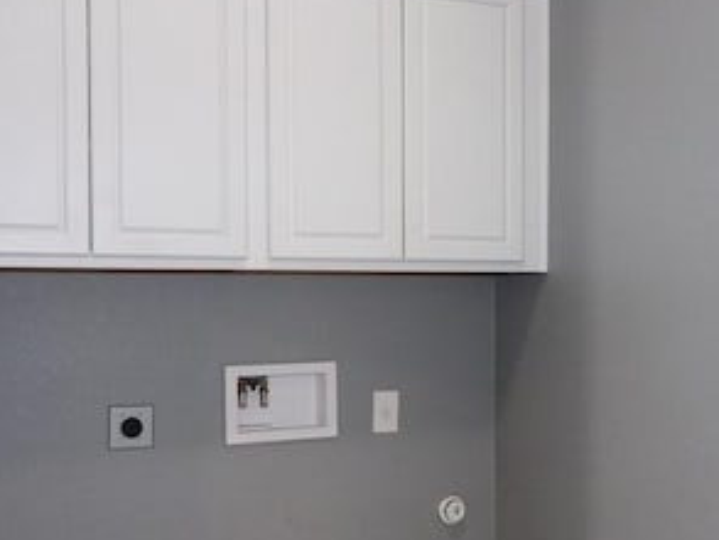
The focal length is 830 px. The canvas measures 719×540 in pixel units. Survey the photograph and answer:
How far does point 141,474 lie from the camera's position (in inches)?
91.1

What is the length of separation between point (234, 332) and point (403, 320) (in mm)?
543

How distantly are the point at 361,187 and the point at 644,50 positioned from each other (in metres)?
0.78

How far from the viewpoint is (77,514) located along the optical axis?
2.25 meters

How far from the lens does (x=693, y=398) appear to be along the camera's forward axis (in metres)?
1.85

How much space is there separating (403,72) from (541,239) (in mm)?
614

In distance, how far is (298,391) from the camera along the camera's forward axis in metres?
2.51

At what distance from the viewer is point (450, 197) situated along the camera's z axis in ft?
7.57

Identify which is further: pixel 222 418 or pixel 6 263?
pixel 222 418

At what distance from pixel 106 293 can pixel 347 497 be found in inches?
37.0

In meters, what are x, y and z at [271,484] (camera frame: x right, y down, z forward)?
(-0.26, 0.64, 2.44)

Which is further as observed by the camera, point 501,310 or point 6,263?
point 501,310

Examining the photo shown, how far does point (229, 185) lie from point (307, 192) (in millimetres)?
204

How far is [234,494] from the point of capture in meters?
2.40

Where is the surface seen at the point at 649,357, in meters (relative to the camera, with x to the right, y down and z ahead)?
(0.71, 0.22, 2.00)

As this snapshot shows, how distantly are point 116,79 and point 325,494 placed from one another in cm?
132

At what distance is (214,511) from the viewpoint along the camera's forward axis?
2377mm

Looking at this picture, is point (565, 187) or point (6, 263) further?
point (565, 187)

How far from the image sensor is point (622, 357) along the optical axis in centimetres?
209

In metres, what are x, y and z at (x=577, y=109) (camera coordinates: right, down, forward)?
(0.60, -0.44, 2.29)

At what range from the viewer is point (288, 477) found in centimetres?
246
